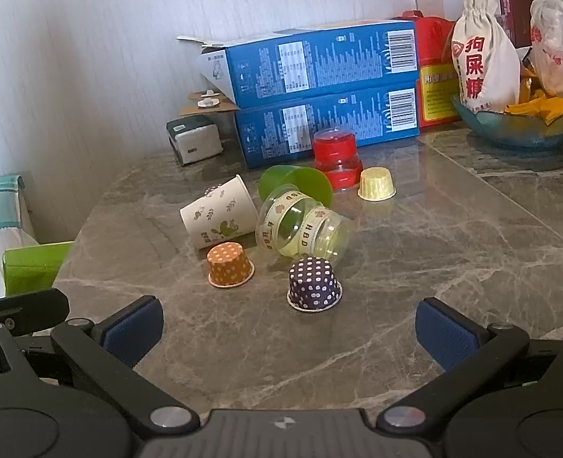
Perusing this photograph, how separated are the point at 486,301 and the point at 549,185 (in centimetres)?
25.3

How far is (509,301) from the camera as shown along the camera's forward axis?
0.993 ft

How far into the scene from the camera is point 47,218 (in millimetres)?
920

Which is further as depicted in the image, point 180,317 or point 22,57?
point 22,57

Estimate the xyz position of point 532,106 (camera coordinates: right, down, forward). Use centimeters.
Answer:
(35.3, -16.9, 46.1)

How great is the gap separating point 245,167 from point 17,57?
63.4 centimetres

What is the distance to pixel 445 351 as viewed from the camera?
0.11m

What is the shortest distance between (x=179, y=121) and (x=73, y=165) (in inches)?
11.74

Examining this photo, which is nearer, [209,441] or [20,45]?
[209,441]

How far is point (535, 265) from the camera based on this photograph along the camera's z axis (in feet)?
1.08

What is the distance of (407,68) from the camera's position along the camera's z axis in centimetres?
61.4

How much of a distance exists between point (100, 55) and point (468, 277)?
84.0 centimetres

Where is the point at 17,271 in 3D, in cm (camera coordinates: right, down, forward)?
(-41.8, 7.2, 53.1)

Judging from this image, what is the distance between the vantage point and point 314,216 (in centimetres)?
38.0

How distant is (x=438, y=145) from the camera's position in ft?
2.04

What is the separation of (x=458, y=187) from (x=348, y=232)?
7.73 inches

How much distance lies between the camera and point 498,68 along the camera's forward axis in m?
0.50

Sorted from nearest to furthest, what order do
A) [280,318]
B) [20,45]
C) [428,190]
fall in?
1. [280,318]
2. [428,190]
3. [20,45]

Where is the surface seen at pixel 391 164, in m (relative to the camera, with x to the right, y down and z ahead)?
(0.169, -0.099, 0.591)

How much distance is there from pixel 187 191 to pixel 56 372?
22.89 inches

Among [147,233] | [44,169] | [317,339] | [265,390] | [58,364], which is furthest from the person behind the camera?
[44,169]

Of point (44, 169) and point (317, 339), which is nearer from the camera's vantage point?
point (317, 339)

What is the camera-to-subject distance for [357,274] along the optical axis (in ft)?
1.26
